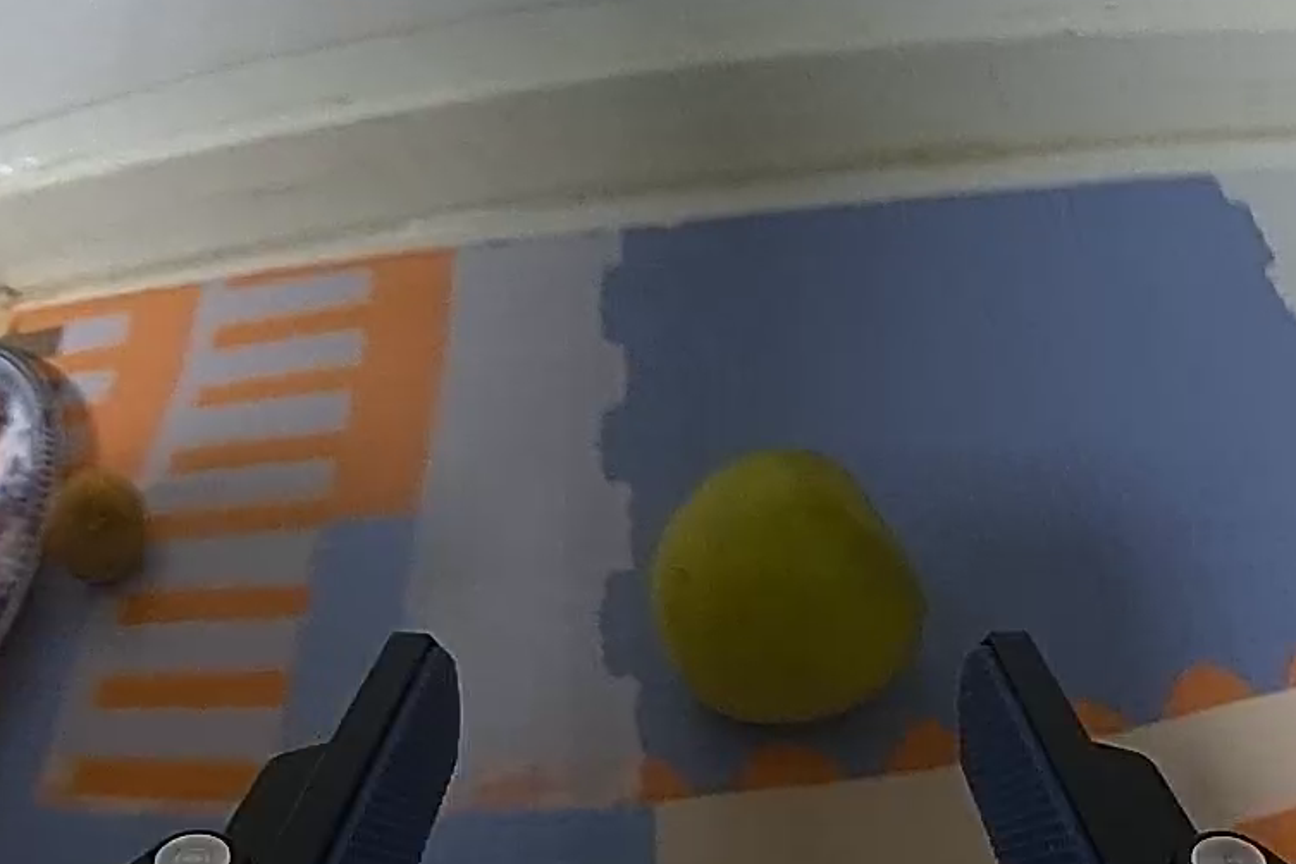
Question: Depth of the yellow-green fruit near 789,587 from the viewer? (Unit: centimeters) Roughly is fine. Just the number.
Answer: 17

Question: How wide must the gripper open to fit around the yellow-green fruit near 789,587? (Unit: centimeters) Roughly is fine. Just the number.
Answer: 5

